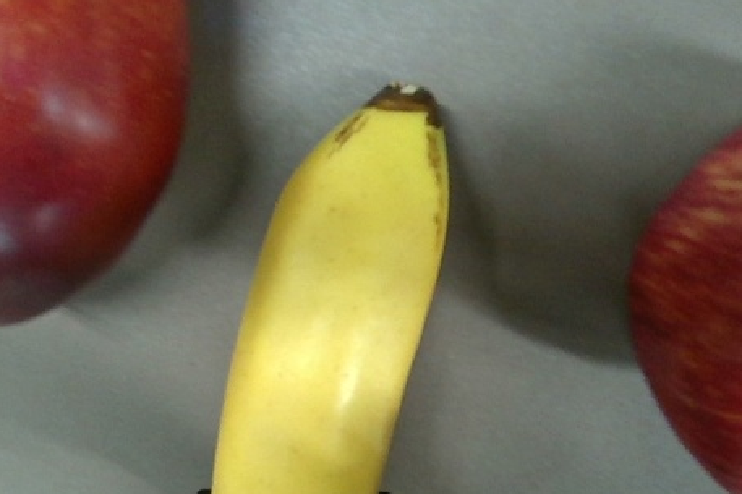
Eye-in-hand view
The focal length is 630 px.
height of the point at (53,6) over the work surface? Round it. 5 cm.
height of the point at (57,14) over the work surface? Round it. 5 cm.
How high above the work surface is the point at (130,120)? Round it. 4 cm.
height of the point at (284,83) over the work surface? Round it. 0 cm.
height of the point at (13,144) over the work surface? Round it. 5 cm.
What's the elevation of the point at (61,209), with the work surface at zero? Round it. 5 cm.
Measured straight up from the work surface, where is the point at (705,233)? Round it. 4 cm.
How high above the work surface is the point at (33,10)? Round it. 5 cm.
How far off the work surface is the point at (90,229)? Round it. 4 cm.
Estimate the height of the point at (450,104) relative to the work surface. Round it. 0 cm.
